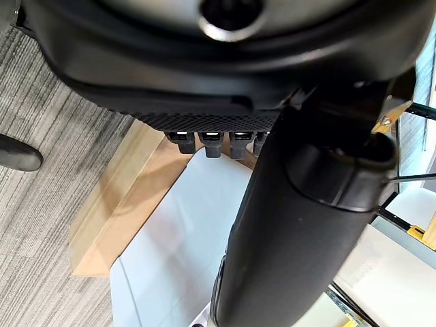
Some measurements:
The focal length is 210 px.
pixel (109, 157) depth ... 22 inches
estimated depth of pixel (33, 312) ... 27 inches
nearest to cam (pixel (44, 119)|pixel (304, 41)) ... pixel (304, 41)
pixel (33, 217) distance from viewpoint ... 21 inches
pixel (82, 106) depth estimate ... 19 inches
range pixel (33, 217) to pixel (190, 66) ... 29 inches
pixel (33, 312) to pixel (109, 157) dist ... 25 inches
